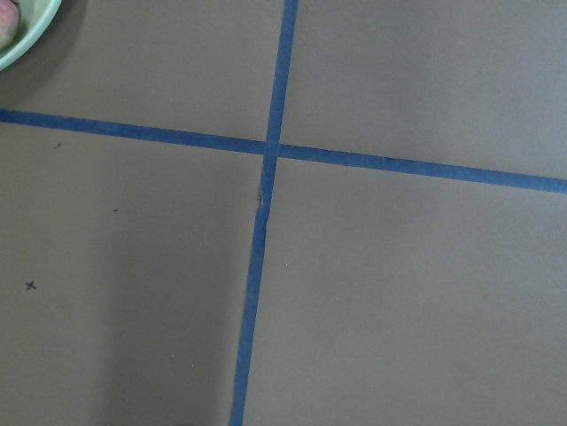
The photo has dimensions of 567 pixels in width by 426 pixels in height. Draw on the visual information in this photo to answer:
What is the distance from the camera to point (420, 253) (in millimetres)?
306

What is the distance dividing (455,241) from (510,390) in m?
0.118

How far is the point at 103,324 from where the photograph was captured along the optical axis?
0.307 metres

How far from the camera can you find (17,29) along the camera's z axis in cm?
28.8

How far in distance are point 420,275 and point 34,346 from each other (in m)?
0.294

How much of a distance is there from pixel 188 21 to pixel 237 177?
0.123m

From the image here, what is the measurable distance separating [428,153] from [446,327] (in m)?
0.131

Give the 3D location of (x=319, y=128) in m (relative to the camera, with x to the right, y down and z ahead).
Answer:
(0.026, -0.062, 0.306)

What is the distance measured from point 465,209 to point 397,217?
0.051 metres

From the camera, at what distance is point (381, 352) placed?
0.306 meters

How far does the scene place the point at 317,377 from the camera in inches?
12.05

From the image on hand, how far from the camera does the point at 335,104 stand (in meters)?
0.306

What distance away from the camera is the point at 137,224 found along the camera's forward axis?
307mm

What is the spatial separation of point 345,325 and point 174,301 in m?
0.129

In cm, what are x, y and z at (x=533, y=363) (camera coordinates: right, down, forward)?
(18.7, 11.4, 30.6)

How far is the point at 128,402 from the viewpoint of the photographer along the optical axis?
0.307 m

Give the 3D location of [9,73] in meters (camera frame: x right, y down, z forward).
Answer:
(-0.207, -0.104, 0.307)

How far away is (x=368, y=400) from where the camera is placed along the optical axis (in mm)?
306
